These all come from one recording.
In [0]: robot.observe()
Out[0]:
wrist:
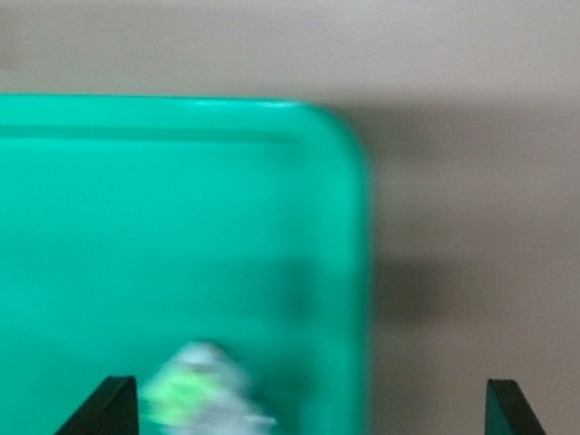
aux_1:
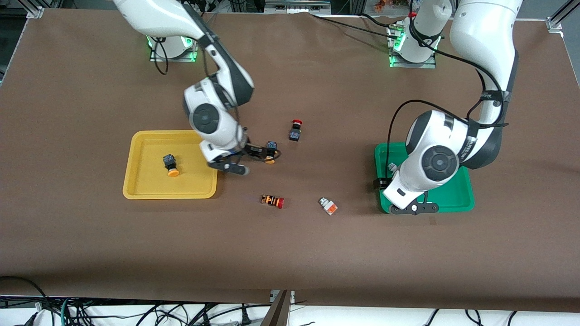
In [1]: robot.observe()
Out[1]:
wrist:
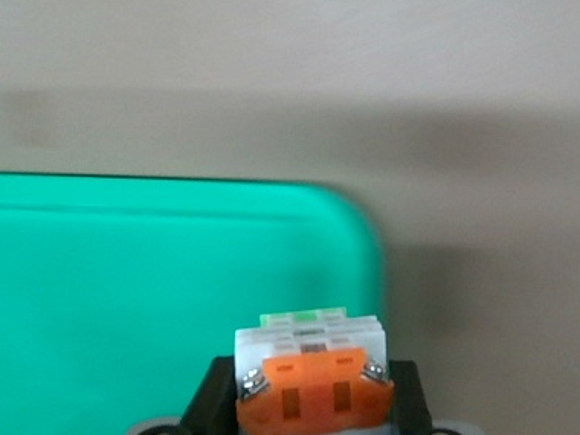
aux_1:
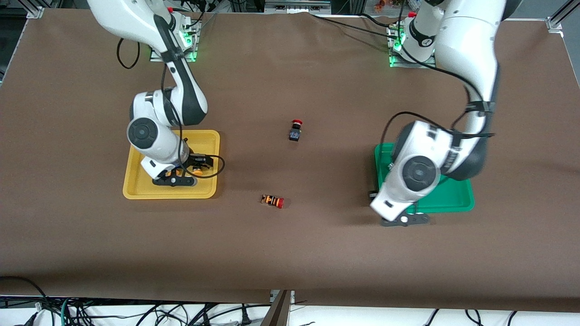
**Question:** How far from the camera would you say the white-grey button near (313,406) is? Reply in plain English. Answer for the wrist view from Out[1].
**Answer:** The white-grey button near (313,406) appears at a camera distance of 14.7 centimetres.

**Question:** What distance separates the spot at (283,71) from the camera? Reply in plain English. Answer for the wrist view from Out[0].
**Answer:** The spot at (283,71) has a depth from the camera of 28.1 centimetres.

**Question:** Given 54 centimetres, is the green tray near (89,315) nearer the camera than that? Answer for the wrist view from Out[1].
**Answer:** yes

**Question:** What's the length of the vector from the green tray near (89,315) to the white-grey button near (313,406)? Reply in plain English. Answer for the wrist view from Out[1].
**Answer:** Between the green tray near (89,315) and the white-grey button near (313,406), the distance is 23.0 centimetres.

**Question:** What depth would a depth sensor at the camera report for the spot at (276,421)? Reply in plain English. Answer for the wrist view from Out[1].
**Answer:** As far as I can tell, the spot at (276,421) is 14.8 centimetres from the camera.

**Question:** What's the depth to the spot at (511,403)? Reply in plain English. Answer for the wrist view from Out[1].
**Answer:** Seen from the camera, the spot at (511,403) lies at a depth of 30.1 centimetres.

